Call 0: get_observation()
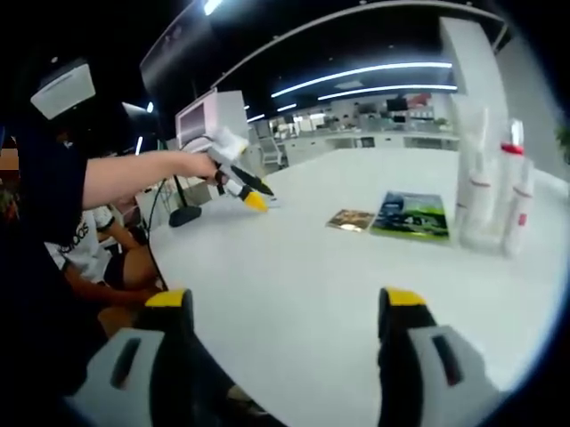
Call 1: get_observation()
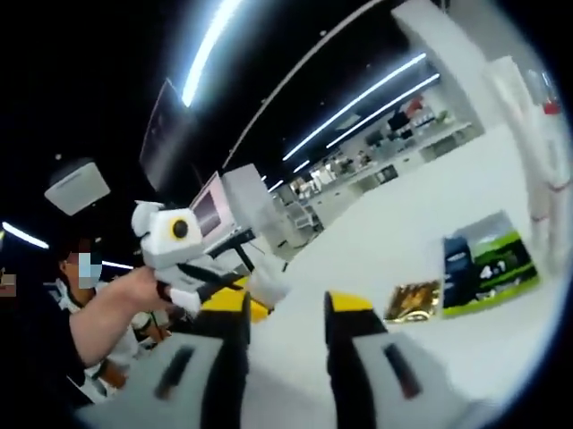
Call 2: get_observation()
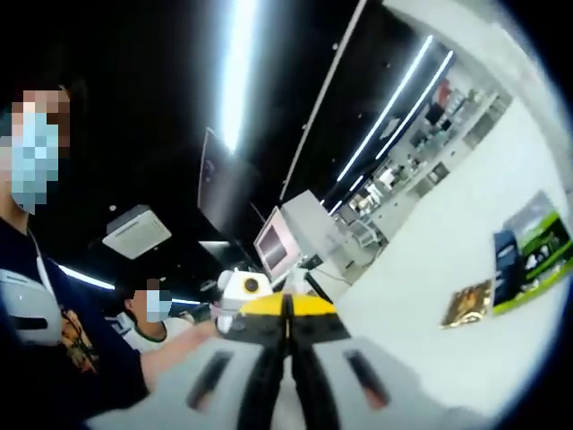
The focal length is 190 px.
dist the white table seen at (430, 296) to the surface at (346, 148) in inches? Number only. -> 179.3
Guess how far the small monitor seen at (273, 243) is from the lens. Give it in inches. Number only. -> 33.2
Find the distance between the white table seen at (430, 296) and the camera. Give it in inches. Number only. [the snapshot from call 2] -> 7.8
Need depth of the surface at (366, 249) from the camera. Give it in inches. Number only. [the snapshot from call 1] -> 14.6
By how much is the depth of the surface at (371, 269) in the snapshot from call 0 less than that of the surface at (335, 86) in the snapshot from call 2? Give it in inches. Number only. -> 91.6
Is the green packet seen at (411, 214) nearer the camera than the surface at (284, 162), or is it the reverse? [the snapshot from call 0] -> green packet seen at (411, 214)
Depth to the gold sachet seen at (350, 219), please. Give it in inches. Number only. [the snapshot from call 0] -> 11.4
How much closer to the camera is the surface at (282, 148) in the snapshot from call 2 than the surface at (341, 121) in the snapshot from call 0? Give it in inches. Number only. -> 40.8
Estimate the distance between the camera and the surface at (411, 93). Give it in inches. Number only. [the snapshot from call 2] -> 125.6
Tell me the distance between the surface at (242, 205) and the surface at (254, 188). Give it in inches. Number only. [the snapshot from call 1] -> 20.5
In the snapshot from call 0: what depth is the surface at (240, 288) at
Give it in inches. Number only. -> 7.7
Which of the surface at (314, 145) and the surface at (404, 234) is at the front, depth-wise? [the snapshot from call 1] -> surface at (404, 234)
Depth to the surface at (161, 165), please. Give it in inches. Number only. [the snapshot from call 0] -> 12.2
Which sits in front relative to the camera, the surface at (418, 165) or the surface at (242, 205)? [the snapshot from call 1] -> surface at (418, 165)
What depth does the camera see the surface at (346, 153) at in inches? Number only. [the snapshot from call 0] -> 35.6
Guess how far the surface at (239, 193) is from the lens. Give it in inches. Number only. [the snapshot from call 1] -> 168.9
